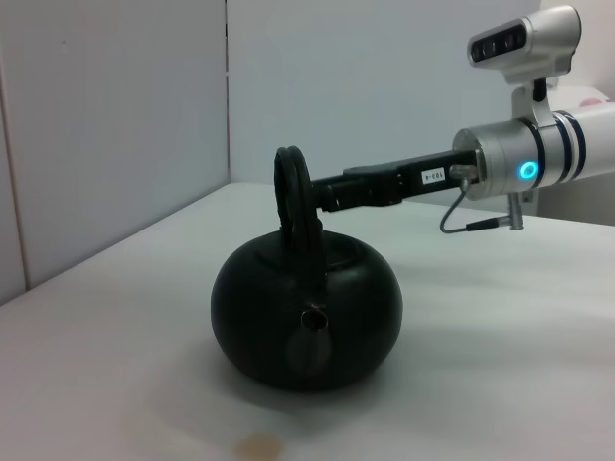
Looking at this photo, would you say the teapot at (307, 322) is nearer to the camera than the spot at pixel (134, 21)? (Y/N)
=> Y
Depth estimate for the table at (509, 371), please. Answer in a sentence.
=> The distance between the camera and the table at (509, 371) comes out to 44.0 cm.
i need the depth for the spot at pixel (494, 13)
Answer in a sentence.
=> The camera sees the spot at pixel (494, 13) at a depth of 73.3 cm.
How far back from the lens is the handle at (293, 192)? Answer in a sentence.
=> The handle at (293, 192) appears at a camera distance of 36.8 cm.
What is the depth separation between the spot at pixel (359, 243) and the spot at pixel (223, 254), the farther of the two? Answer in a sentence.
=> The depth of the spot at pixel (223, 254) minus the depth of the spot at pixel (359, 243) comes out to 20.7 cm.
